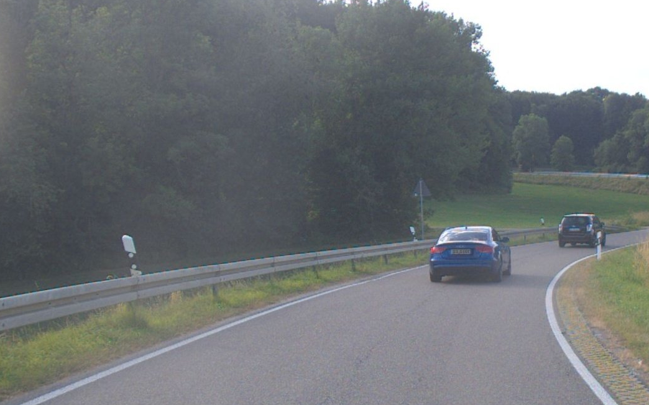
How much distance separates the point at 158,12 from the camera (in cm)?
7031

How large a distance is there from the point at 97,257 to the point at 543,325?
5751 cm

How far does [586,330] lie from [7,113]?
60.5m

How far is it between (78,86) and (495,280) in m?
48.9

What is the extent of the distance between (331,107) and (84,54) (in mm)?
19114

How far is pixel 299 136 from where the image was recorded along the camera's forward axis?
7499 cm

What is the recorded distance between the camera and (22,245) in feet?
214

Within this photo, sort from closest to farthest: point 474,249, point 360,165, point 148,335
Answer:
1. point 148,335
2. point 474,249
3. point 360,165

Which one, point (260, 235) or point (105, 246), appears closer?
point (105, 246)

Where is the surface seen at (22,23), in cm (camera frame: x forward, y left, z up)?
(7412, 2133, 1209)

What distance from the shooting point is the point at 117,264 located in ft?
231

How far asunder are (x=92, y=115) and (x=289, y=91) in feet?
45.2

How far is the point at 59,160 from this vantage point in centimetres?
6810

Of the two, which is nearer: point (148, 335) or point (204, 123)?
point (148, 335)

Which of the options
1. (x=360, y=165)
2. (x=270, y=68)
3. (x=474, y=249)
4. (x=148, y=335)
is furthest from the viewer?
(x=360, y=165)

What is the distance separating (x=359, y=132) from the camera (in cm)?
8016

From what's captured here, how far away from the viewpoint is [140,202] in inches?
2842

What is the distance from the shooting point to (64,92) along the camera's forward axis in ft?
224

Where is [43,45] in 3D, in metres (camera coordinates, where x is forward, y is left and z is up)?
(68.14, 18.26, 9.77)

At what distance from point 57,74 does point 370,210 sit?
2513 cm

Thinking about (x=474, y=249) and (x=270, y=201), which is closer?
(x=474, y=249)

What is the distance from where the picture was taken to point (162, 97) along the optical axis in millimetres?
71494

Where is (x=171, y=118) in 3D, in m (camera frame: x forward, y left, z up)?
(74.53, 11.05, 5.76)
